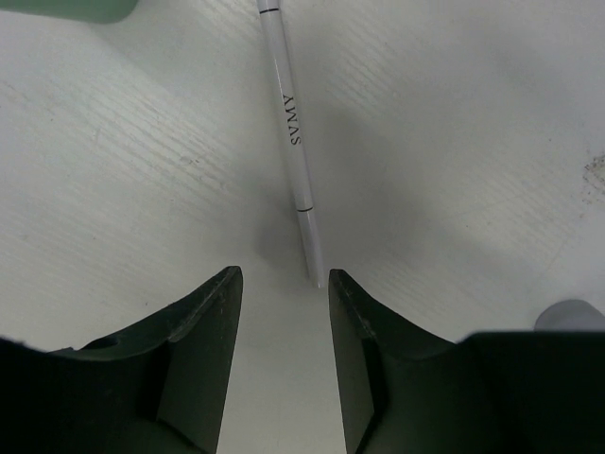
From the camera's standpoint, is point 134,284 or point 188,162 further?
point 134,284

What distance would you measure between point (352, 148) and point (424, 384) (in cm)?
11.5

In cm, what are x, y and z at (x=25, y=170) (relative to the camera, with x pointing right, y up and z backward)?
(-11.3, 2.6, -15.1)

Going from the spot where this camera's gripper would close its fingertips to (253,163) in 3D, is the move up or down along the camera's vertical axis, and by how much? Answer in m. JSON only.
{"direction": "up", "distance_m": 0.045}

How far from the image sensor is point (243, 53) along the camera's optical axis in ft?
0.44

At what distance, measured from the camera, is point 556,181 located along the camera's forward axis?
156 millimetres

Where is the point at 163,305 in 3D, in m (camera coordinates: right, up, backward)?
(-0.067, -0.036, -0.181)

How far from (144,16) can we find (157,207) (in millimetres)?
72

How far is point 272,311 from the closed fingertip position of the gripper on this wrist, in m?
0.04

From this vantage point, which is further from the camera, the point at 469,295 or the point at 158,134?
the point at 469,295

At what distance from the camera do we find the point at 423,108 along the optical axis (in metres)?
0.14

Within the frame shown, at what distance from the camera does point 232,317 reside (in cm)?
13.2

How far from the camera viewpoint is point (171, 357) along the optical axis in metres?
0.07

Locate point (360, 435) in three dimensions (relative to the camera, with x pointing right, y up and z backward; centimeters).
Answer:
(1.3, -4.4, -8.0)

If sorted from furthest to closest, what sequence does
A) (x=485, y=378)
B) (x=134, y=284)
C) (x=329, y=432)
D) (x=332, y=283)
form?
(x=329, y=432), (x=134, y=284), (x=332, y=283), (x=485, y=378)

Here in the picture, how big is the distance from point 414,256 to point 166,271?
0.12 meters

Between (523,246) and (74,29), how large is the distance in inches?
7.98

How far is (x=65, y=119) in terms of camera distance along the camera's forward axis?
142 mm

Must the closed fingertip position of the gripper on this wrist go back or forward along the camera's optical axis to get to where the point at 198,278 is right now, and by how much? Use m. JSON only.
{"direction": "forward", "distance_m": 0.025}

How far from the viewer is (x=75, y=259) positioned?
169 mm

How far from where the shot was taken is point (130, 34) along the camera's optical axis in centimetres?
13.0

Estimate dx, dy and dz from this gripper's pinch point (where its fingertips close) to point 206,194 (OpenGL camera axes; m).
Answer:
(-0.034, 0.033, -0.007)

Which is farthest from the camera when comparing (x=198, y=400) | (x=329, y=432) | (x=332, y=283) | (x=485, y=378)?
(x=329, y=432)

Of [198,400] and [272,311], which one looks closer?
[198,400]

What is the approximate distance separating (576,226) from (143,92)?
7.58 inches

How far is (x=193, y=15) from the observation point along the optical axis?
0.13 metres

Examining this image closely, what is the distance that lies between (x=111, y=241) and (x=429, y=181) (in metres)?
0.14
